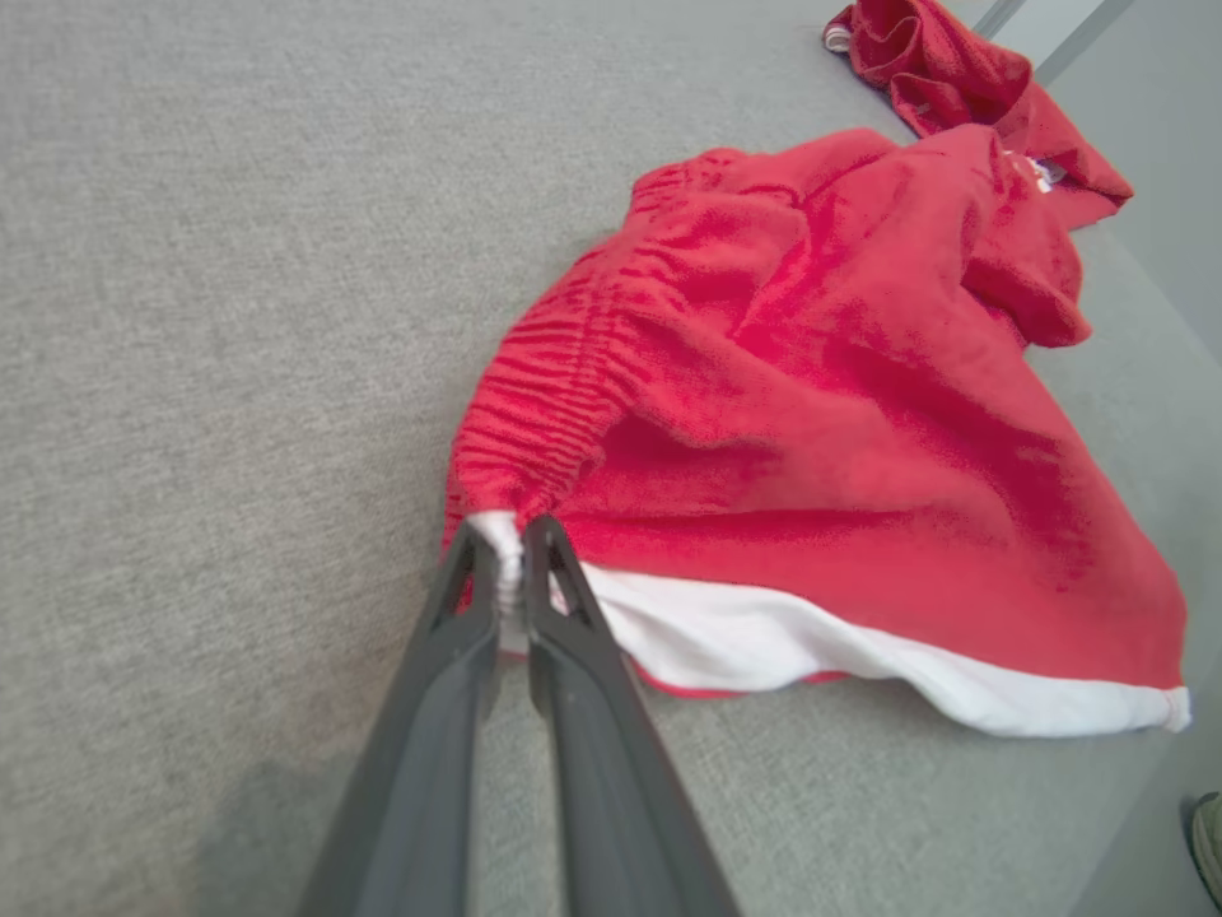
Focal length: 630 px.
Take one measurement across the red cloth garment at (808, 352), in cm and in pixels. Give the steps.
Physical size ≈ 14.3 cm
Endpoints: (803, 145), (818, 671)
Apparent size = sqrt((818 - 803)^2 + (671 - 145)^2) = 526 px
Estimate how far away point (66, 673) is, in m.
0.10
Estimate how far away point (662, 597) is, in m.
0.14
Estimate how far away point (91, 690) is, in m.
0.10
